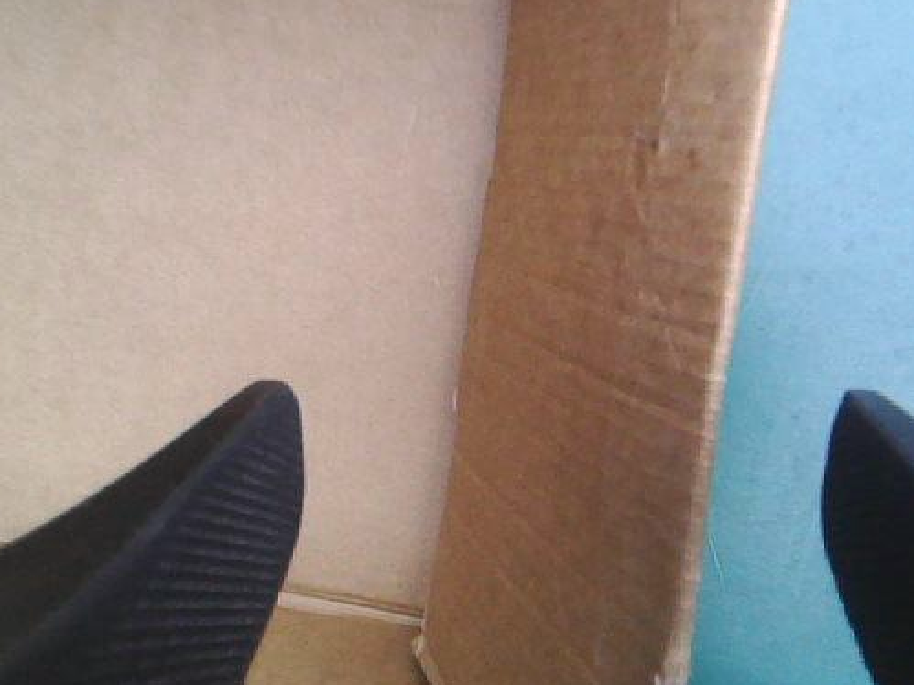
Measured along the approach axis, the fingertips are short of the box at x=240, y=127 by 5 inches.
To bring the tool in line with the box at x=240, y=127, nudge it left.
